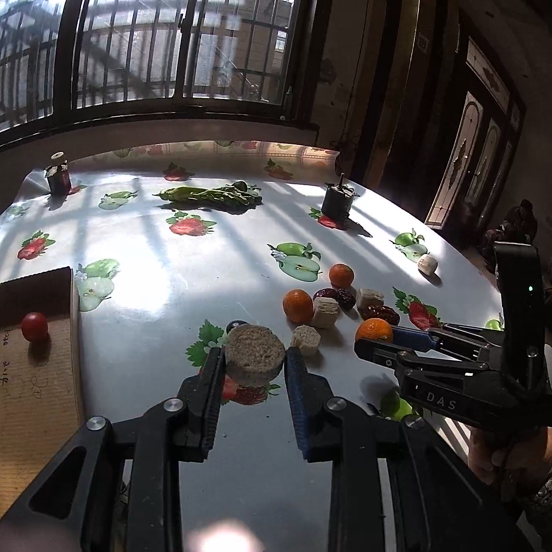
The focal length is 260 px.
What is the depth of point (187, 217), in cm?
41.4
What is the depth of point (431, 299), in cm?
33.7
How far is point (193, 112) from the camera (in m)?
1.021
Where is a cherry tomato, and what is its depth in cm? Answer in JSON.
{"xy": [34, 327], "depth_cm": 18.0}
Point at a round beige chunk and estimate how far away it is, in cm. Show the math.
Location: (255, 346)
Endpoints: (247, 387), (258, 325)
Span in the image = √((258 - 247)² + (387 - 325)²) = 63 px
Real span ≈ 3.1 cm
Depth = focal length · real span / span in the image = 260 · 3.1 / 63 = 12.8 cm
